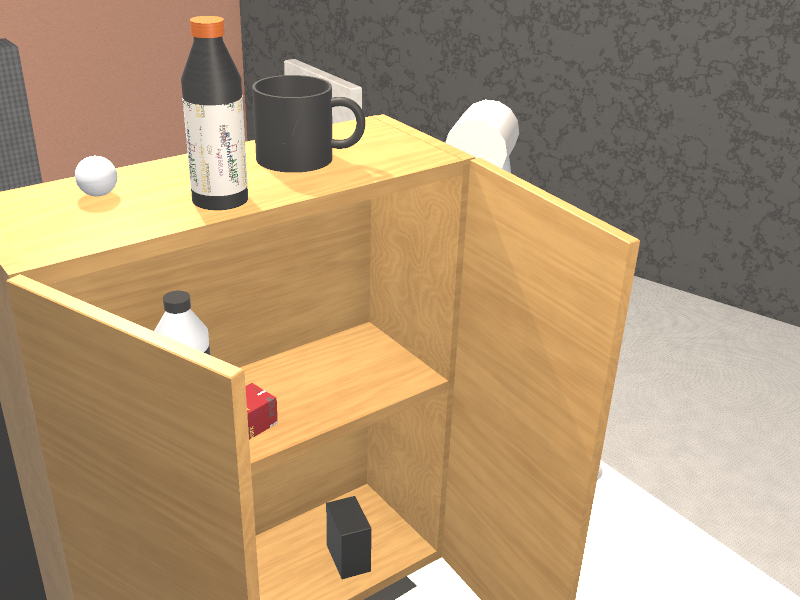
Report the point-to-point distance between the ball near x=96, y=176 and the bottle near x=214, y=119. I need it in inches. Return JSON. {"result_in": 5.4}
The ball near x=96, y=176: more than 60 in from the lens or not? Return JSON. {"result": false}
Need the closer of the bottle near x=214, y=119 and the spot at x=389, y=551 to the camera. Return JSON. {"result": "bottle near x=214, y=119"}
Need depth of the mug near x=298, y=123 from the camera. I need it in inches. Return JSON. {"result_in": 36.9}
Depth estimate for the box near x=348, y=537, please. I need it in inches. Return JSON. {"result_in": 48.1}
